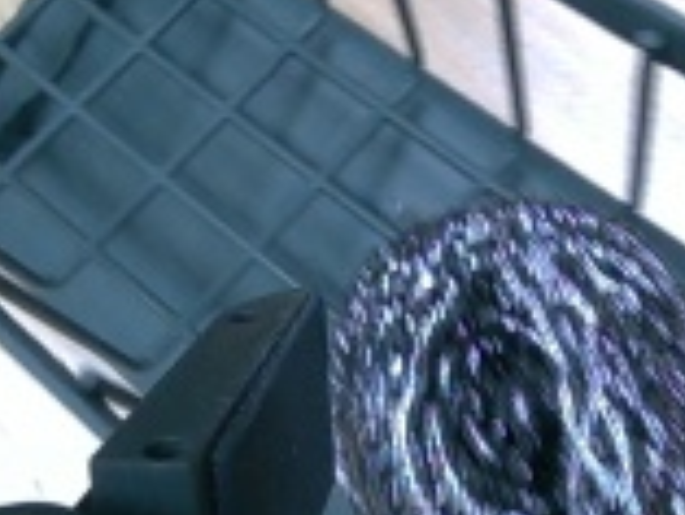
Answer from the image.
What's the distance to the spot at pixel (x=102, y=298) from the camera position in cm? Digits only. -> 22.8
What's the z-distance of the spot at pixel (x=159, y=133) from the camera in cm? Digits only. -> 23.9
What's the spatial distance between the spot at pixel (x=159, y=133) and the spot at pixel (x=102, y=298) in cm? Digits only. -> 4.2
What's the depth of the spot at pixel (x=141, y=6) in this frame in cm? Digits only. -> 24.5
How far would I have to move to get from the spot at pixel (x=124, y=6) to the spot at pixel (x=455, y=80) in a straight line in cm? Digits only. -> 8.1
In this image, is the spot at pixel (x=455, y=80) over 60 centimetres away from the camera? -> no
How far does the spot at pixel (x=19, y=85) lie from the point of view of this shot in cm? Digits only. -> 25.0
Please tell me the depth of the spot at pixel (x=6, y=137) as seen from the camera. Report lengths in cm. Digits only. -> 25.1
